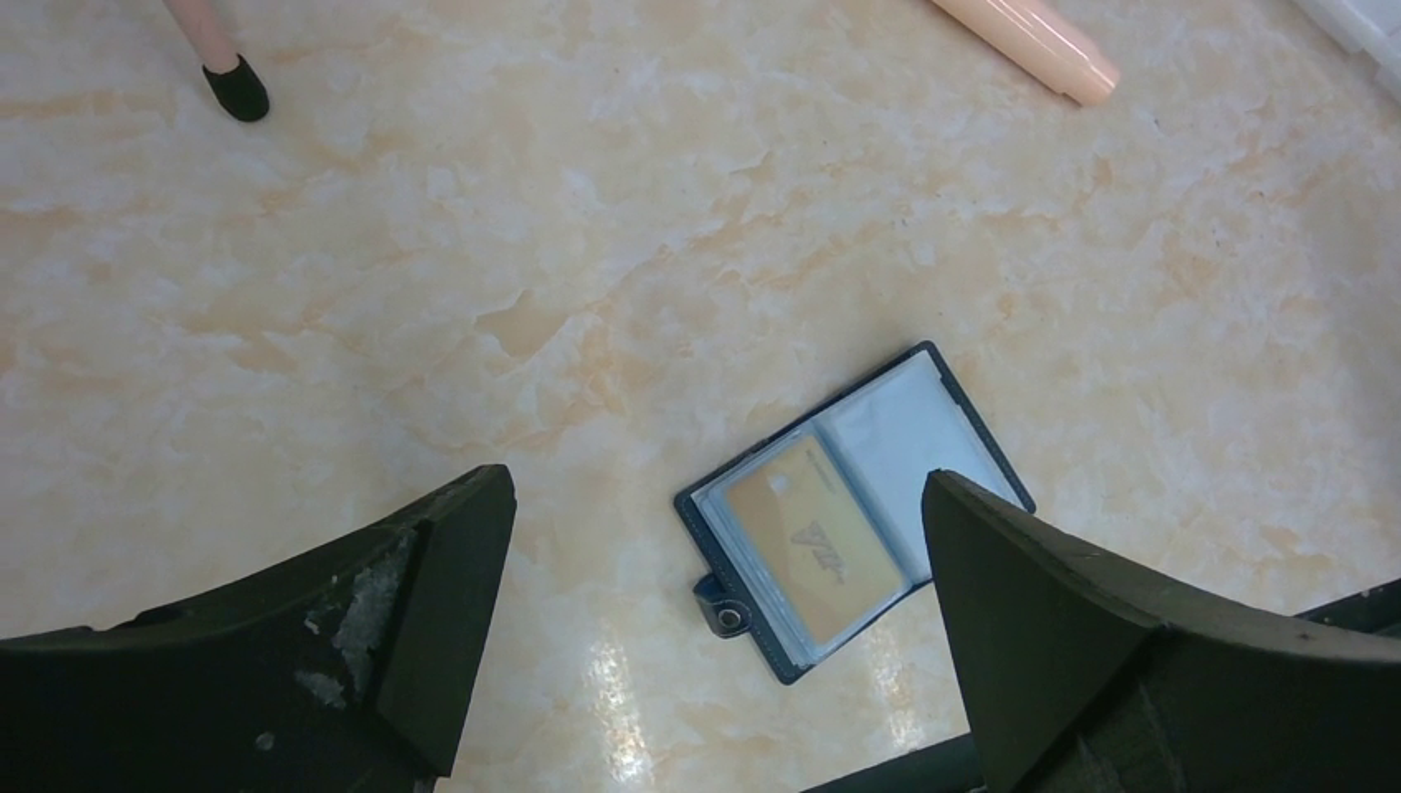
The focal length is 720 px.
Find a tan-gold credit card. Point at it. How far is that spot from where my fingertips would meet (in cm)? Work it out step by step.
Where the fingertips would meet: pixel (712, 489), depth ≈ 14.9 cm
Tan-gold credit card: pixel (795, 508), depth ≈ 33.9 cm
Ahead = object depth - fingertip depth = 33.9 - 14.9 = 19.0 cm
Right of the fingertips ≈ 4.0 cm
Down from the fingertips ≈ 3.3 cm
Total distance = sqrt(ahead^2 + right^2 + down^2) = sqrt(19.0^2 + 4.0^2 + 3.3^2) = 19.7 cm
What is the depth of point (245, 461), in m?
0.305
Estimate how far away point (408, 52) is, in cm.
34.8
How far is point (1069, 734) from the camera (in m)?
0.087
